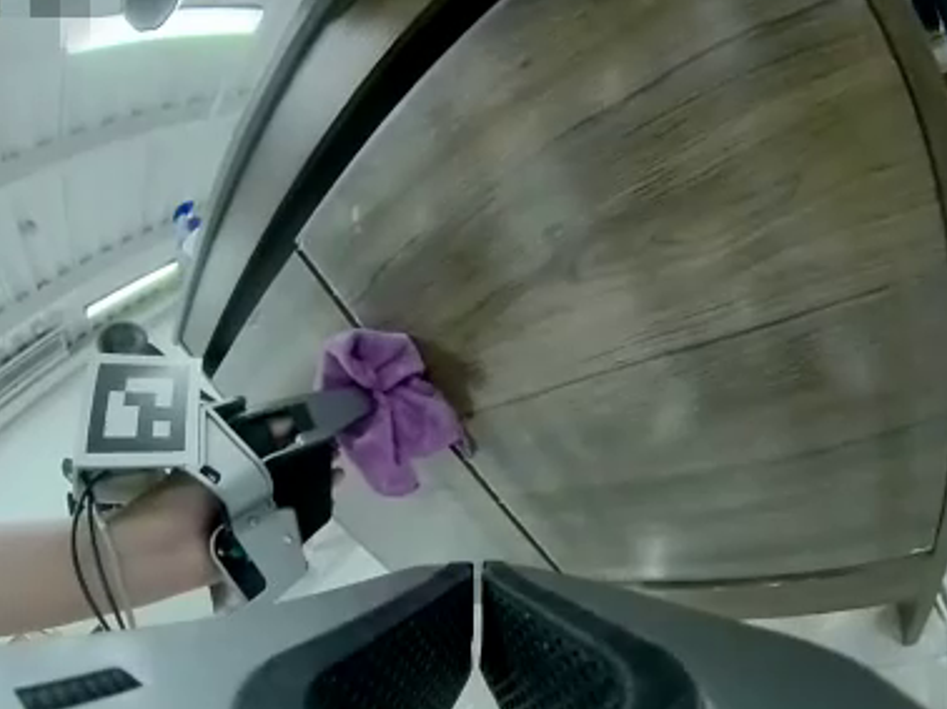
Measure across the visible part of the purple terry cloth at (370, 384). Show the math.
Actual size: about 11.2 cm
Endpoints: (340, 333), (414, 458)
Apparent size = sqrt((414 - 340)^2 + (458 - 333)^2) = 145 px
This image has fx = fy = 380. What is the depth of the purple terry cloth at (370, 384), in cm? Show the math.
Distance from the camera = focal length * actual size / apparent size = 380 * 11.2 / 145 = 29.4 cm
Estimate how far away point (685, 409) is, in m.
0.211
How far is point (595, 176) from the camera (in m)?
0.163
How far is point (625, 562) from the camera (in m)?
0.327
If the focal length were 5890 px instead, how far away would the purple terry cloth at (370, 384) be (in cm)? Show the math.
Distance from the camera = focal length * actual size / apparent size = 5890 * 11.2 / 145 = 455.0 cm
